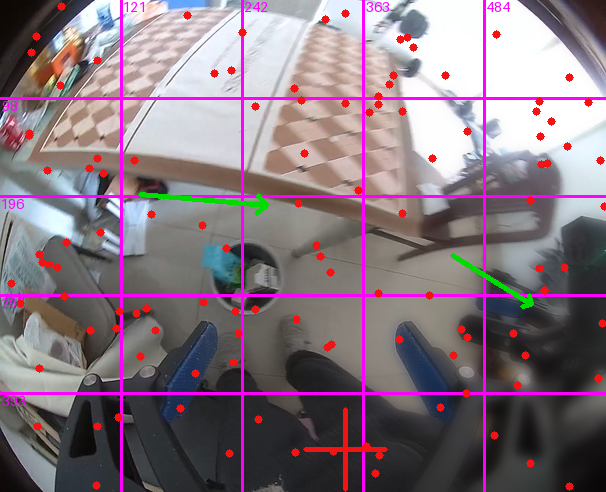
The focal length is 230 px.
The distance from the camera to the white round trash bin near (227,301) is 28.8 inches.
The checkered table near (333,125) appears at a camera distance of 15.4 inches.
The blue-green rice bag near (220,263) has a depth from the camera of 26.8 inches.
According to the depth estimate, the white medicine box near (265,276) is 29.1 inches from the camera.
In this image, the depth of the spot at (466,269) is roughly 58.8 inches.
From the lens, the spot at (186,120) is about 12.0 inches away.
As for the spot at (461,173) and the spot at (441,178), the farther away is the spot at (461,173).
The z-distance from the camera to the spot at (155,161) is 11.2 inches.
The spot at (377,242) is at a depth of 49.0 inches.
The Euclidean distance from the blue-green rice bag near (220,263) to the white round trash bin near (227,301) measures 5.4 inches.
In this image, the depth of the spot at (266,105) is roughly 14.0 inches.
